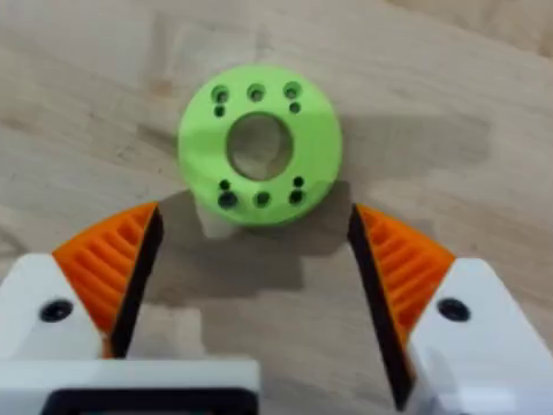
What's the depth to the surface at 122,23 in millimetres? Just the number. 232
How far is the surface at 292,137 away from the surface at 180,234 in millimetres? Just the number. 87
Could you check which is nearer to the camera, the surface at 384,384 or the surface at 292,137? surface at 292,137
